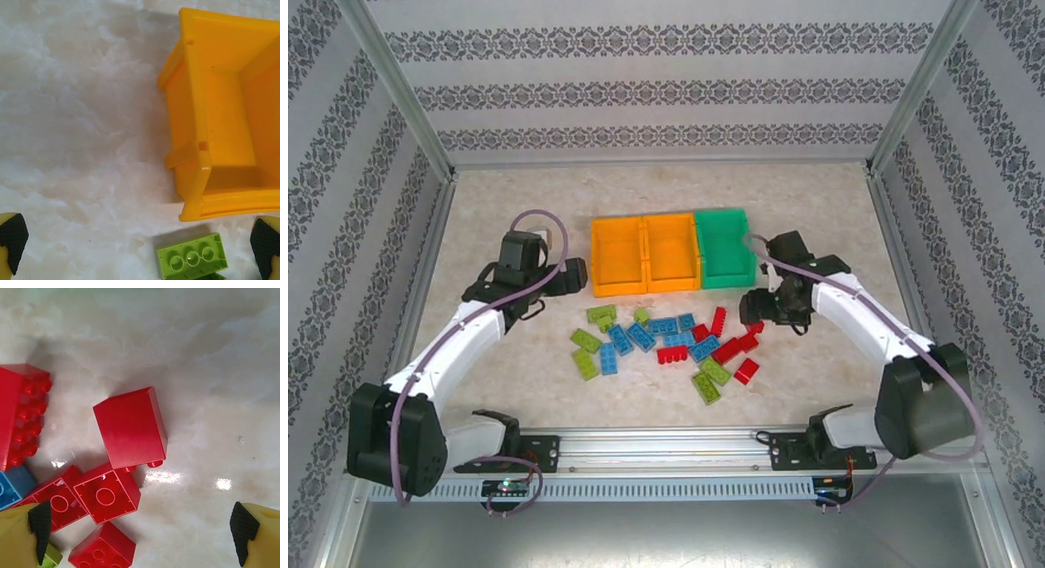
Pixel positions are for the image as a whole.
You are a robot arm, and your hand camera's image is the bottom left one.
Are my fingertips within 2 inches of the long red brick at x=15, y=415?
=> no
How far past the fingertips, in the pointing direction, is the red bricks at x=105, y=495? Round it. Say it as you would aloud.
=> two inches
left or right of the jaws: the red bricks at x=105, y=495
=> left
